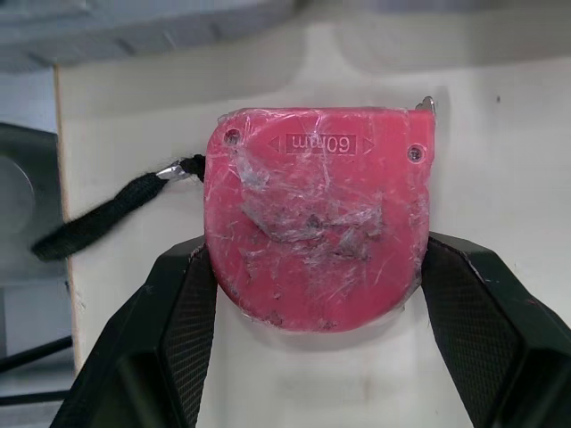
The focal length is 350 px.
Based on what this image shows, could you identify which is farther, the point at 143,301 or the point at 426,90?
the point at 426,90

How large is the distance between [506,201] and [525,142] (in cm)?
1.8

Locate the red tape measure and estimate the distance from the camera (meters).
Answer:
[316,214], 0.084 meters

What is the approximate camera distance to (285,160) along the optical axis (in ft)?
0.28

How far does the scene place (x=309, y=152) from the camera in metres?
0.09

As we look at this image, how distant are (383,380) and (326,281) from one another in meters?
0.04

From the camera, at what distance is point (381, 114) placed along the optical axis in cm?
8.6

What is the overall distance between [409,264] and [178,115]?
77 mm

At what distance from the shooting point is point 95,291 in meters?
0.10

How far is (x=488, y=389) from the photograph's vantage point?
0.07 m

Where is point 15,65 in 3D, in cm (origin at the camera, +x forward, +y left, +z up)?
(10.2, 8.1, 4.4)

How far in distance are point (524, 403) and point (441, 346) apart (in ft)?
0.09

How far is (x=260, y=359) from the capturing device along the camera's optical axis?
0.336 feet

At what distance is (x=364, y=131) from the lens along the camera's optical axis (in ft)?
0.28

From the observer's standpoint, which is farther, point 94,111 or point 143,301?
point 94,111

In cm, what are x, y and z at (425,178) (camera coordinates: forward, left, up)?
(8.6, -3.4, 0.9)

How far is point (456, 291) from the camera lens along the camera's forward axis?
0.08 m

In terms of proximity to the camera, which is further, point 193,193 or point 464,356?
point 193,193
